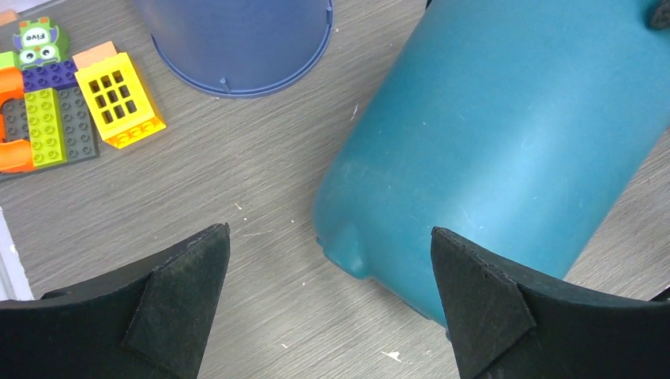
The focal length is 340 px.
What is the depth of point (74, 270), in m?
0.383
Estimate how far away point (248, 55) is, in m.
0.372
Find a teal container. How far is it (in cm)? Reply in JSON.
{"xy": [515, 120], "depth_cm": 19.7}
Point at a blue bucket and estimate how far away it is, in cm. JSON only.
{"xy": [238, 46], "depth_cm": 35.6}
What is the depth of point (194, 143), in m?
0.421
